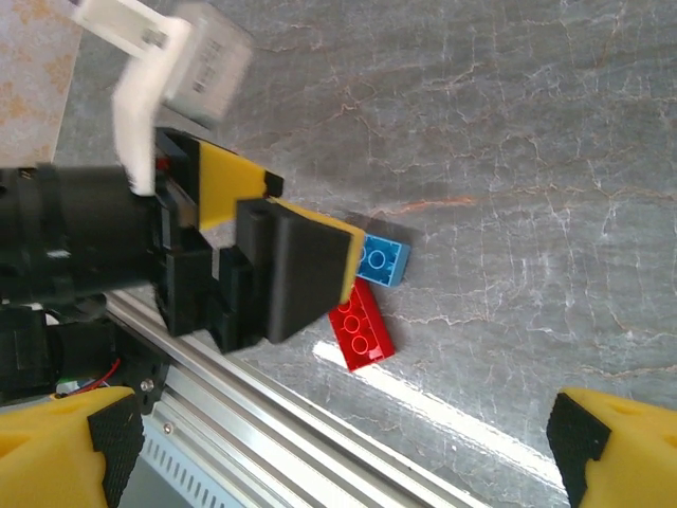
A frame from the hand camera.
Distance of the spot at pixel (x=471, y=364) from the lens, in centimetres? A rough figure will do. 28
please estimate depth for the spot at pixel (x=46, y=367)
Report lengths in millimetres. 380
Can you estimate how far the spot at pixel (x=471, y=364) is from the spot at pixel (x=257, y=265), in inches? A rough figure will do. 7
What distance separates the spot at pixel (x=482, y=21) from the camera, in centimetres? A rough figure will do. 29
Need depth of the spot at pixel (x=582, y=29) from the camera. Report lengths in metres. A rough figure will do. 0.26
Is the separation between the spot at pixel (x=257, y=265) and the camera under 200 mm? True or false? True.
